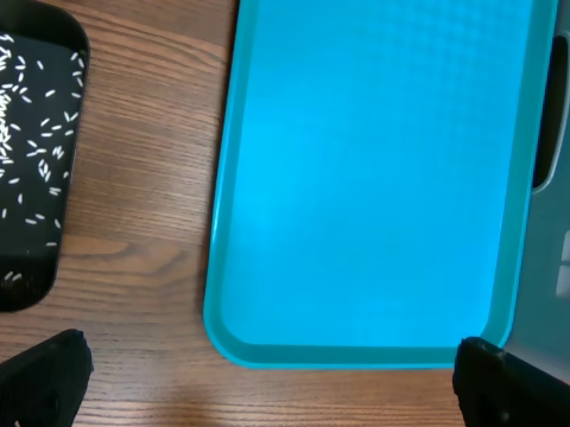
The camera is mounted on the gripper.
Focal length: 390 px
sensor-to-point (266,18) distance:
304mm
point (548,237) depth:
370mm
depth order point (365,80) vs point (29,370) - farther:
Point (365,80)
